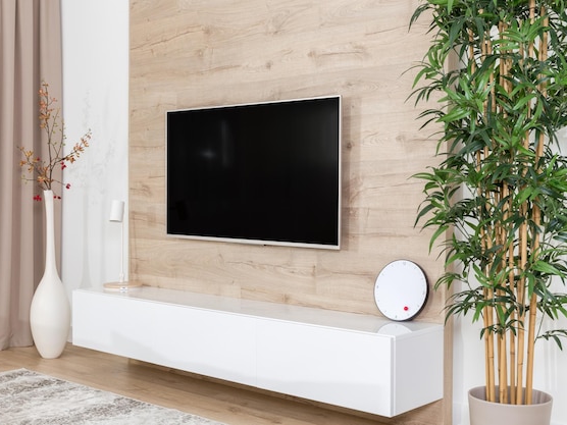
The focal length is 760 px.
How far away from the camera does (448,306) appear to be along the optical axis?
2967 millimetres

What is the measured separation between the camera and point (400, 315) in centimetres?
322

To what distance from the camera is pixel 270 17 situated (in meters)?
3.77

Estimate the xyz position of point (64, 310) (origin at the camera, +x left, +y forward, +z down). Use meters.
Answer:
(1.32, 4.54, 0.59)

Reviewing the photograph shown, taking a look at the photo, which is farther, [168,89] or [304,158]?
[168,89]

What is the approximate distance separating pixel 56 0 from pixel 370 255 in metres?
2.95

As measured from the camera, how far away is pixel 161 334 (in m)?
3.76

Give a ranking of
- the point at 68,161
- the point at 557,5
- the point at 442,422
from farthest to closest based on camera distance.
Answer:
the point at 68,161
the point at 442,422
the point at 557,5

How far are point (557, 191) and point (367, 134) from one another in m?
1.08

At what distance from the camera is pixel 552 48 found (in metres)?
2.57

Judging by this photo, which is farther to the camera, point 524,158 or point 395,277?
point 395,277

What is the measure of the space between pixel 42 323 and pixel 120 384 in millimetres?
834

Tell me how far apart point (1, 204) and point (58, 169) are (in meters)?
0.46

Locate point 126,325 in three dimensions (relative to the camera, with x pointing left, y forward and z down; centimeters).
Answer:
(81, 392, 59)

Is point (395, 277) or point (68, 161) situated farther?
point (68, 161)

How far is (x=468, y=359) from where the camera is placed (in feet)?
10.6

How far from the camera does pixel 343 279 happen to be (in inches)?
137

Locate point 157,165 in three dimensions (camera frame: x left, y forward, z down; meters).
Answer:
(0.72, 4.32, -0.27)

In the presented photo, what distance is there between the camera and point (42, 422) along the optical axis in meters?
3.16

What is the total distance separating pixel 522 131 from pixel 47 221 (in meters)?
3.06

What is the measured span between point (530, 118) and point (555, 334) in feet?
2.85

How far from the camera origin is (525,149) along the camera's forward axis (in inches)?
98.0

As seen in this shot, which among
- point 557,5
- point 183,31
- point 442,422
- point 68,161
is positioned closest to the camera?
point 557,5
